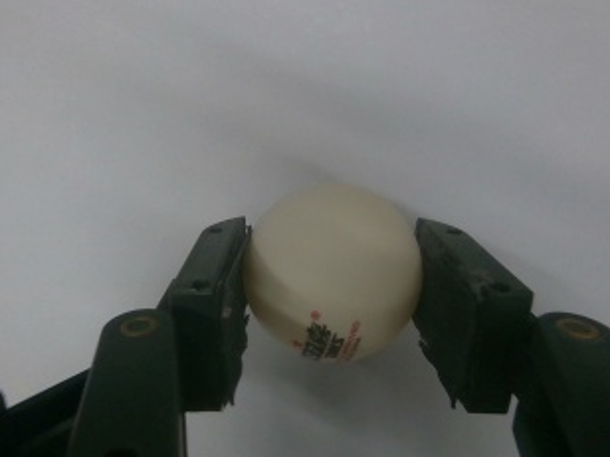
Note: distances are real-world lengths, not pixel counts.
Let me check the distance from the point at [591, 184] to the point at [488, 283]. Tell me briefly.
Somewhere around 9.5 cm.

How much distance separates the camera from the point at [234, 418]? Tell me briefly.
Roughly 12.0 cm.

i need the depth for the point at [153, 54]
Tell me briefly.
It's roughly 14.8 cm from the lens.

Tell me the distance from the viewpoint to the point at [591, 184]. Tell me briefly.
Maybe 14.3 cm.

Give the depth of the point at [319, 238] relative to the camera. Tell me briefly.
8.7 cm.

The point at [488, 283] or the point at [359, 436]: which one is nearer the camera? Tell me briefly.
The point at [488, 283] sits closer.

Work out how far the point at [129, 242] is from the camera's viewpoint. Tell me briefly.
Close to 13.1 cm.

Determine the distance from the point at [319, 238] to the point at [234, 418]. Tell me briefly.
Straight line: 6.5 cm.

